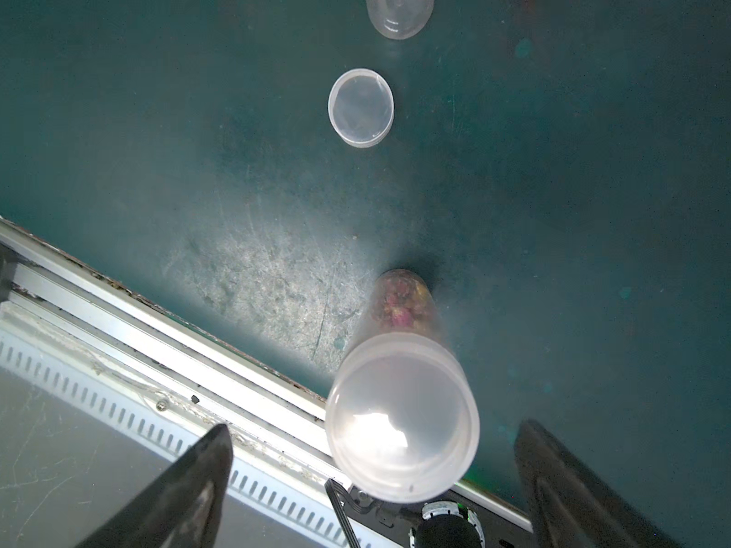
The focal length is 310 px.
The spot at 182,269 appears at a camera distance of 12 in.
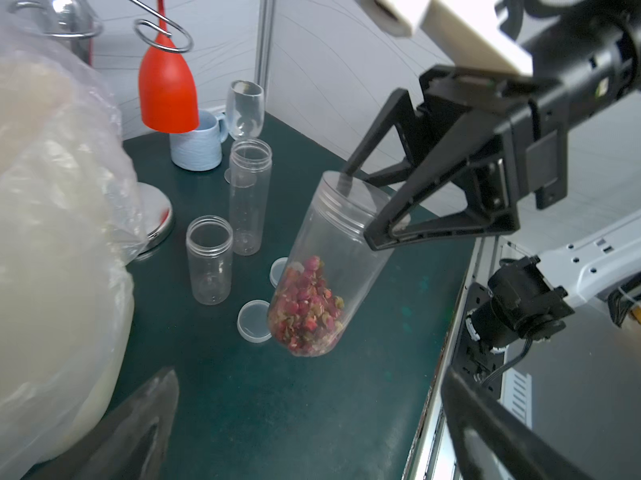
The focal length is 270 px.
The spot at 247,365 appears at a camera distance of 14 in.
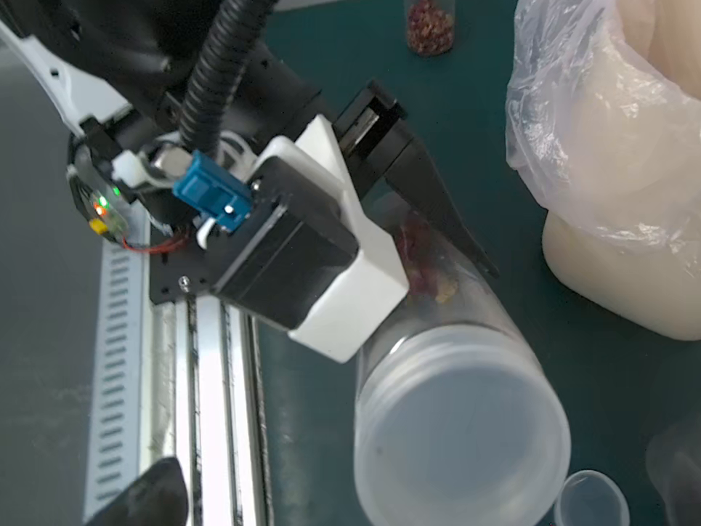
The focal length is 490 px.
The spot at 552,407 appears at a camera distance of 5 in.
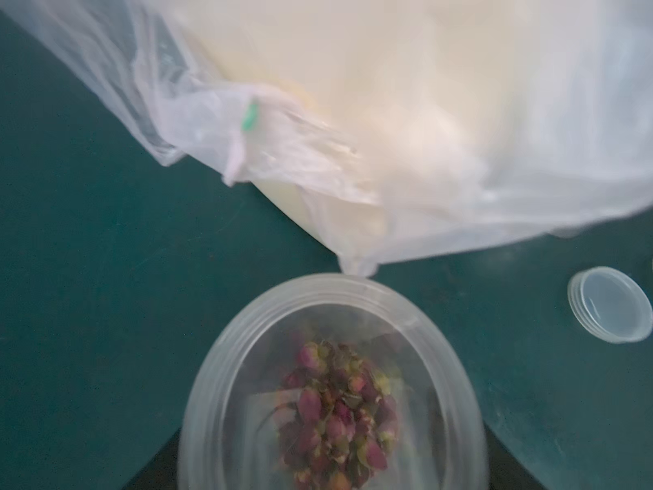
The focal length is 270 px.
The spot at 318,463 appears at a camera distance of 3 in.
